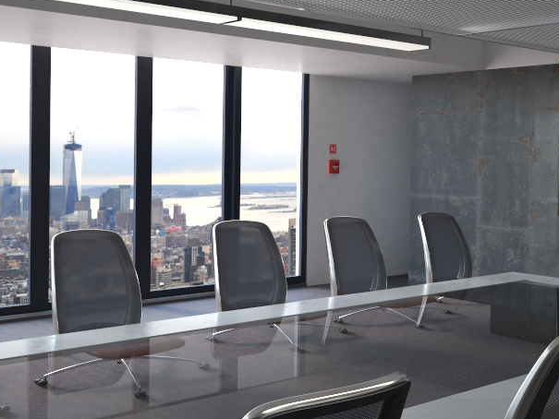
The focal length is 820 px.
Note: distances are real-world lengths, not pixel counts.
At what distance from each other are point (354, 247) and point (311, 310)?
3.59ft

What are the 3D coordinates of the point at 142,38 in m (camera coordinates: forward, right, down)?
(6.81, -1.15, -1.44)

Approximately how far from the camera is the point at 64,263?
398cm

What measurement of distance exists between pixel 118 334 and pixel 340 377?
3.68 feet

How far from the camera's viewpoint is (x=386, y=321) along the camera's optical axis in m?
4.10

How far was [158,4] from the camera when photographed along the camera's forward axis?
193 inches

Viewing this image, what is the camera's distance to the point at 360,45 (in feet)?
25.1

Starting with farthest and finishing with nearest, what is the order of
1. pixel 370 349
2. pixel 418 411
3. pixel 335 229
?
pixel 335 229
pixel 370 349
pixel 418 411

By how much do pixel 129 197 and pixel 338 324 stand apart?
4.75 metres

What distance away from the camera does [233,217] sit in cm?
917

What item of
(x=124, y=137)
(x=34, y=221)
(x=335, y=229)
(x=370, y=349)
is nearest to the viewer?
(x=370, y=349)

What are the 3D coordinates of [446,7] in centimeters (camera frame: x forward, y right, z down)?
(411, 84, -101)

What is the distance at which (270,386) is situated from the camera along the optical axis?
9.54 ft

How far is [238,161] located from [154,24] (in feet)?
10.5

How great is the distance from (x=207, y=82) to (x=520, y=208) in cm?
360

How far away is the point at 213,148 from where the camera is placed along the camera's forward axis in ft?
29.6

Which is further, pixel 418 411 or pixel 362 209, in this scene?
pixel 362 209

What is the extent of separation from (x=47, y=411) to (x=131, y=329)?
1196 mm

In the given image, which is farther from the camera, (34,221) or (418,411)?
(34,221)

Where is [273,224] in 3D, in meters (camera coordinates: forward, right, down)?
(9.59, -0.08, 0.18)

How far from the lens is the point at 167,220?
28.5 ft

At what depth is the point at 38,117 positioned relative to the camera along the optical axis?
760 cm

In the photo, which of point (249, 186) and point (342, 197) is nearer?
point (249, 186)
